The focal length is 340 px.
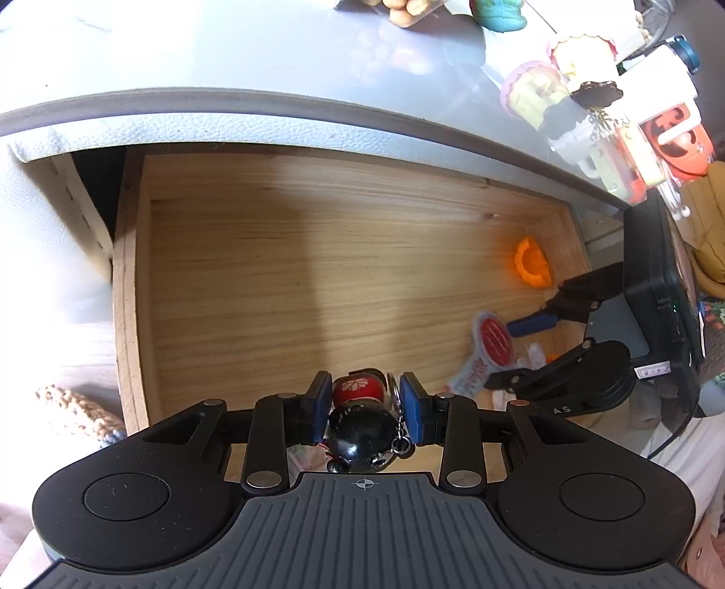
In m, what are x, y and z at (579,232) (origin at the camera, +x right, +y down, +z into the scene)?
(0.229, -0.072, 0.305)

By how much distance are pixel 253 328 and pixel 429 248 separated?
0.155 m

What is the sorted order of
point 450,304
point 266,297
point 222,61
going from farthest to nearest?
point 450,304, point 266,297, point 222,61

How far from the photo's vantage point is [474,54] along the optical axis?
103mm

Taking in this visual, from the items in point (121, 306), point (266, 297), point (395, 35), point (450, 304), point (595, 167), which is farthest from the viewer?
point (450, 304)

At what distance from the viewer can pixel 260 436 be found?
2.98 inches

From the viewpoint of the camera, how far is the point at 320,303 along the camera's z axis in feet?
0.734

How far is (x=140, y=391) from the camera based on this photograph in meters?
0.109

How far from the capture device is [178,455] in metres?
0.061

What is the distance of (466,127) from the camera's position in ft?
0.273

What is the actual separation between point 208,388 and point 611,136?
0.319 meters

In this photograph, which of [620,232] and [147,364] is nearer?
[147,364]

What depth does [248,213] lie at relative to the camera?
0.666ft

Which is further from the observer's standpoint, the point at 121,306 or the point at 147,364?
the point at 147,364

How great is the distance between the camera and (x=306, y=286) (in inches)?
8.72

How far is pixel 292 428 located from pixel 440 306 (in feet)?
0.632

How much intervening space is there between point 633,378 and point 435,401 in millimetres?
154

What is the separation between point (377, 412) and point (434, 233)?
0.196 m

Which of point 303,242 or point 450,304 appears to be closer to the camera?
point 303,242

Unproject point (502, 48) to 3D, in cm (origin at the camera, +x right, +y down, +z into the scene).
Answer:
(6.7, -12.1, 12.1)

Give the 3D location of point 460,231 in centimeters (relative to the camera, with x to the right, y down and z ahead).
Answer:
(8.7, -6.2, 29.6)

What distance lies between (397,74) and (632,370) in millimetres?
209

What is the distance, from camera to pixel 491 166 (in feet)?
0.323
